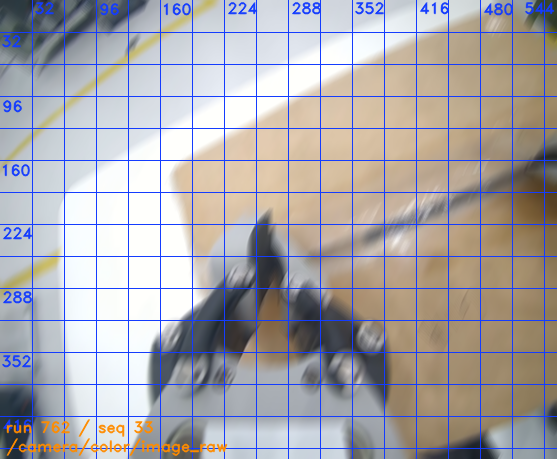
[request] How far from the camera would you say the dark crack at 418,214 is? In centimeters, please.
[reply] 12.3 cm
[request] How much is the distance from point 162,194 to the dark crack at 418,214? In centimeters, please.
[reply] 41.0 cm
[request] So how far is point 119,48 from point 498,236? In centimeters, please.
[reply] 265.3 cm
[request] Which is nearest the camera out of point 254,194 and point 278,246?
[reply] point 278,246
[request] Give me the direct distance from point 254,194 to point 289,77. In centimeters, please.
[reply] 32.5 cm
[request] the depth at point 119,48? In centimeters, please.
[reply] 165.3 cm
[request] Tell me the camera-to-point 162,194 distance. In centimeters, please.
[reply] 39.7 cm
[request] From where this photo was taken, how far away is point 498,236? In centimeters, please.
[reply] 10.8 cm
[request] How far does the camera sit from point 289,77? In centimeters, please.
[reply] 36.2 cm
